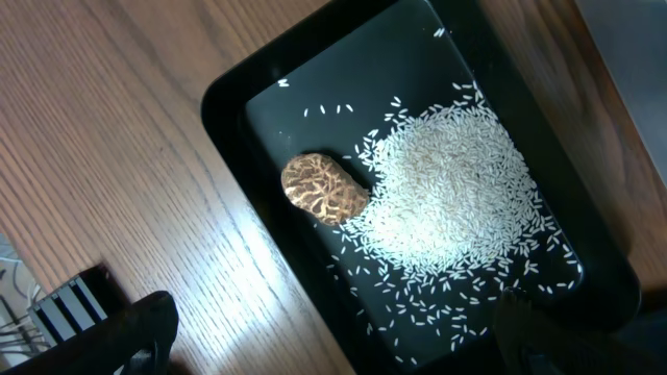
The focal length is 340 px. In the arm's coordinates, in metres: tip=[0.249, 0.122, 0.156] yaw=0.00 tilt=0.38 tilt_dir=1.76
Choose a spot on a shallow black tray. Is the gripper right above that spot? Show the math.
Shallow black tray: at (261, 130)
Where the gripper would land: (349, 217)
Offset right in the picture ~ -0.070 m
Offset up in the picture ~ 0.063 m
Picture right, in the arm's axes = (cos(yaw), sin(yaw)) = (cos(0.00), sin(0.00)) = (1.000, 0.000)
Picture up, in the arm's axes = (-sin(yaw), cos(yaw)) = (0.000, 1.000)
Move = offset right * picture right + offset up * picture up = -0.070 * (1.000, 0.000) + 0.063 * (0.000, 1.000) = (-0.070, 0.063) m
Target = tip + move = (0.249, 0.122) + (-0.070, 0.063) = (0.179, 0.185) m
Distance to move = sqrt((-0.070)**2 + 0.063**2) = 0.094 m
Lined up (within 0.02 m)? 0.094 >= 0.02, so no
